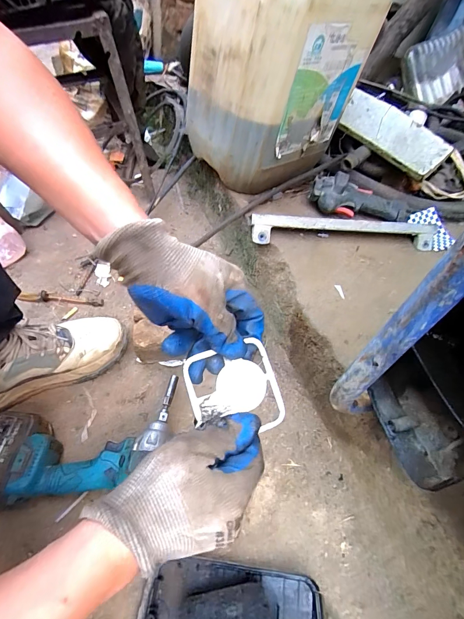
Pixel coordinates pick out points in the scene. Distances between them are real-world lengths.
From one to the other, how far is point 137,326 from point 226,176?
32.6cm

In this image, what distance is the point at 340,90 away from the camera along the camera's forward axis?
526 millimetres

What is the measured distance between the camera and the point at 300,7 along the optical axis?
36.9 cm

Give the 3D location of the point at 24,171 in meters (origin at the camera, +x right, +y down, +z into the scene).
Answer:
(-0.160, -0.106, 0.251)

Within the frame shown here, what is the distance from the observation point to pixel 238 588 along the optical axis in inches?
14.18

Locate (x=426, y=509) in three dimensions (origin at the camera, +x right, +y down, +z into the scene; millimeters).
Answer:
(212, 217, 354)

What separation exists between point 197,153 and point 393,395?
1.842 feet

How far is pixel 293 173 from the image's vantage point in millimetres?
642

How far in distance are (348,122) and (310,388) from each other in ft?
1.65

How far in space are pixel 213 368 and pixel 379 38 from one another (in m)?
0.79

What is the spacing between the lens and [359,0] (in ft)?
1.35

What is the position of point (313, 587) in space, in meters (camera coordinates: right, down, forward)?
(0.093, 0.319, 0.373)

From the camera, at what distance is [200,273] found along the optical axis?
0.24 meters

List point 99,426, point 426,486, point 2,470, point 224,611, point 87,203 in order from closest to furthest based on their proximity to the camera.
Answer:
point 87,203, point 426,486, point 224,611, point 2,470, point 99,426

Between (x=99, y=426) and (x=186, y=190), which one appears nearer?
(x=99, y=426)

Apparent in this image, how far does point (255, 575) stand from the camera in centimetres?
38.5

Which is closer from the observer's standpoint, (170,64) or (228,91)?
(228,91)

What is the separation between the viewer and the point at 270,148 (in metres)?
0.54

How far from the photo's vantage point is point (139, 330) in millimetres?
528

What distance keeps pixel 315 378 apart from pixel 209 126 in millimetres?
471

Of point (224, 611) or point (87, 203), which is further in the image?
point (224, 611)

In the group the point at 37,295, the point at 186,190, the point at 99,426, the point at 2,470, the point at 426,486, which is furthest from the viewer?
the point at 186,190

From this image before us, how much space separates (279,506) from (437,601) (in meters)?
0.19
